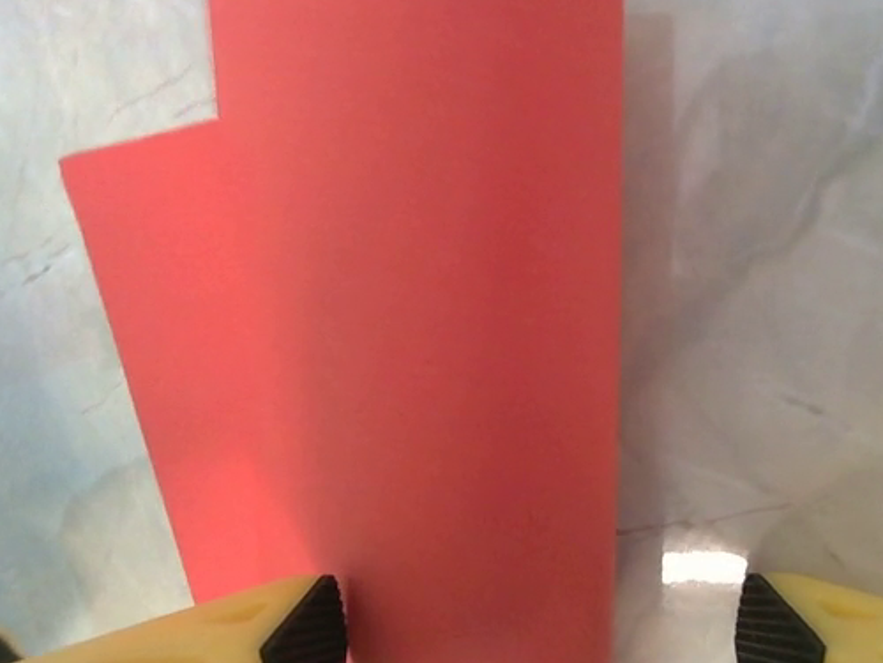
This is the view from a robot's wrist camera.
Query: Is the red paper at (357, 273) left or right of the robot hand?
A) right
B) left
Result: B) left
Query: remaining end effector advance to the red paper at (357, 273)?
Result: 8 mm
